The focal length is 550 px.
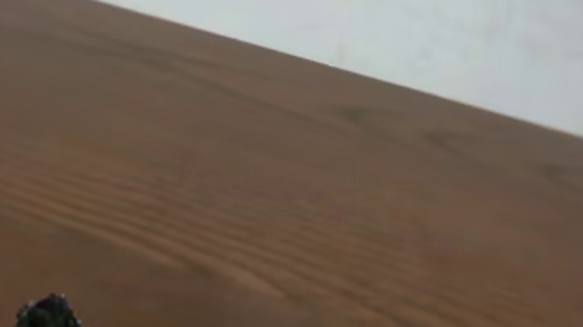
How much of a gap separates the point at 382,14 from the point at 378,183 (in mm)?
220

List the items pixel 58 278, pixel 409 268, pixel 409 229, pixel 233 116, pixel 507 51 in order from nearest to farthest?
pixel 58 278
pixel 409 268
pixel 409 229
pixel 233 116
pixel 507 51

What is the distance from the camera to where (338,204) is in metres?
0.41

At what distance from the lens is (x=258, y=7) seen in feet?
1.97

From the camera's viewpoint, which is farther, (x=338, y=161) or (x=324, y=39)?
(x=324, y=39)

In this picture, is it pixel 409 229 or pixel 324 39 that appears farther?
pixel 324 39

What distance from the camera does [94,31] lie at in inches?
22.55

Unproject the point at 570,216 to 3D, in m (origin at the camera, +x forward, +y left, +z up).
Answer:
(0.452, -0.238, -0.045)

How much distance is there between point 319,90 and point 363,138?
8.8 cm

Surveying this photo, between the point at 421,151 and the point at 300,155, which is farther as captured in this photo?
the point at 421,151

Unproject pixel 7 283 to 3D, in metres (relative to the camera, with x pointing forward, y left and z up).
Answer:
(0.298, 0.147, -0.063)

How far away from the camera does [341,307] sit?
12.80 inches

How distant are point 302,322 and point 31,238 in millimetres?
163

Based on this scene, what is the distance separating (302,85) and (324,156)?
0.416 feet

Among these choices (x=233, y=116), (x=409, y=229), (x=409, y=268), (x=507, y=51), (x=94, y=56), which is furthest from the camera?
(x=507, y=51)

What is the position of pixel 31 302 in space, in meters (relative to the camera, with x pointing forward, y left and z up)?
(0.292, 0.132, -0.071)

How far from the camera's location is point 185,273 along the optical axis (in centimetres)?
32.6

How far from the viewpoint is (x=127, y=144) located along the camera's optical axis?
1.382 feet

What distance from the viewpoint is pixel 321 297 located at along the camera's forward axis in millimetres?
329

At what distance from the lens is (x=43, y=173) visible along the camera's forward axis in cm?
37.6

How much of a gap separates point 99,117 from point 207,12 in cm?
22.3

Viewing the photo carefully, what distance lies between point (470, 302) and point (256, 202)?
15.8 centimetres

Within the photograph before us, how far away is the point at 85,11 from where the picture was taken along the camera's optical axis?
0.61 m
